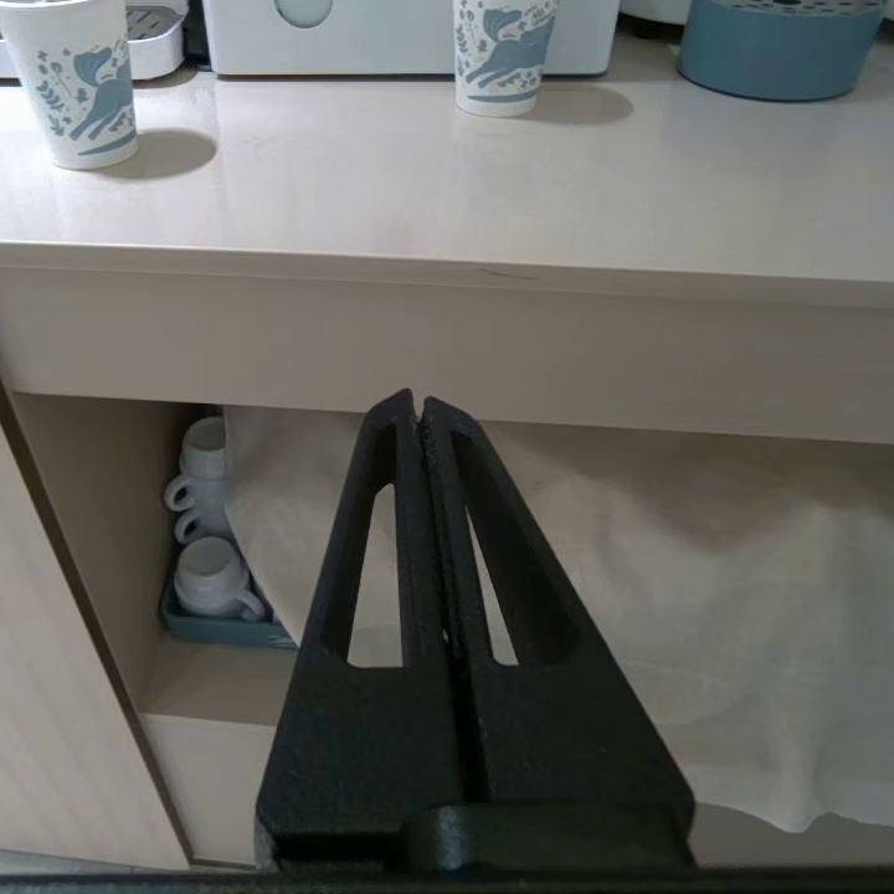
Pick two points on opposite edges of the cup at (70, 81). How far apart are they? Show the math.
True span ~ 5.9 cm
Endpoints: (21, 86), (130, 76)
Span in pixels = sqrt((130 - 21)**2 + (86 - 76)**2) = 109 px
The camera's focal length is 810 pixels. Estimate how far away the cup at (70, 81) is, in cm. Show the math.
Depth = focal length * true span / span in pixels = 810 * 5.9 / 109 = 43.8 cm
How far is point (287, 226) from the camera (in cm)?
42.1
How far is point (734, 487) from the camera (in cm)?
67.6
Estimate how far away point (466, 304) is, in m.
0.411
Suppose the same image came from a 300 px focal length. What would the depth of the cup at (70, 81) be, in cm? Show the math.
Depth = focal length * true span / span in pixels = 300 * 5.9 / 109 = 16.2 cm
